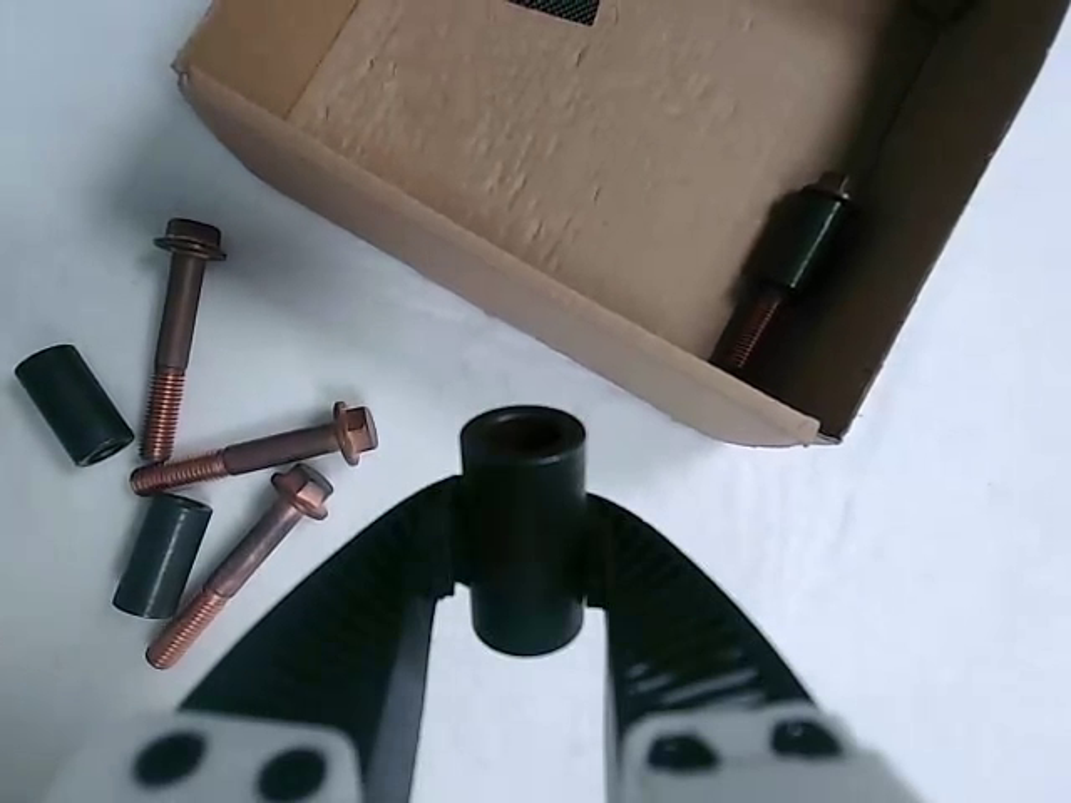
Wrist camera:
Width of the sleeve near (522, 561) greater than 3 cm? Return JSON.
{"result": false}

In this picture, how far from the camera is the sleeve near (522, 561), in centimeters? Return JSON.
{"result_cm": 12}

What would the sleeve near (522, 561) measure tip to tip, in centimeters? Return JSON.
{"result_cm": 4}

